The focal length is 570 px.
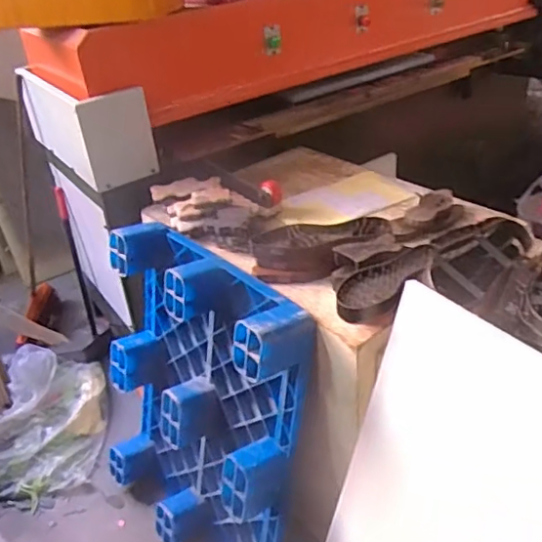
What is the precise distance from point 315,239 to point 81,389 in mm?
1177

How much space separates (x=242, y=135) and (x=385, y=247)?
80.1 centimetres

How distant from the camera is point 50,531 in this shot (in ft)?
5.439

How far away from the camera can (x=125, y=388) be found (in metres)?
1.567

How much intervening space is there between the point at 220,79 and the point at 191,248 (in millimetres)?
626

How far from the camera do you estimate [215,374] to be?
4.629ft

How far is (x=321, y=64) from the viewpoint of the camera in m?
1.894

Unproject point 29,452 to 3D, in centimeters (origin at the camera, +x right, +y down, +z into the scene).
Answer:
(-76.7, 57.5, 182.7)

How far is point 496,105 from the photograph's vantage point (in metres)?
2.279

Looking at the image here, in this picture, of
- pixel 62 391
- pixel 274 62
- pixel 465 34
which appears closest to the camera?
pixel 274 62

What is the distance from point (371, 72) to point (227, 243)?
1103mm

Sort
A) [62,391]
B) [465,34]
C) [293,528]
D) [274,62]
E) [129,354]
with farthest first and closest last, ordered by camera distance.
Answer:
1. [465,34]
2. [62,391]
3. [274,62]
4. [129,354]
5. [293,528]

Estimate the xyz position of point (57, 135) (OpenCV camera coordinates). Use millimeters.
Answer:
(-705, -448, 1836)

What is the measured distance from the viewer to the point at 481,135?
231.7cm

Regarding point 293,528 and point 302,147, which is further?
point 302,147

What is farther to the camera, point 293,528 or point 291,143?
point 291,143

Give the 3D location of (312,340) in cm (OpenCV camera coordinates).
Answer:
(8.0, 13.5, 112.9)

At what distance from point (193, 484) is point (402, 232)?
0.874 metres

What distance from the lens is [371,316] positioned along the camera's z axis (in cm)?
105.7

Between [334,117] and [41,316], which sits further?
[41,316]

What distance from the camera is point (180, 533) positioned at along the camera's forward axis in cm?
152.1

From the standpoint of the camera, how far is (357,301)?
1.043m

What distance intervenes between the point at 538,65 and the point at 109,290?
6.824 ft
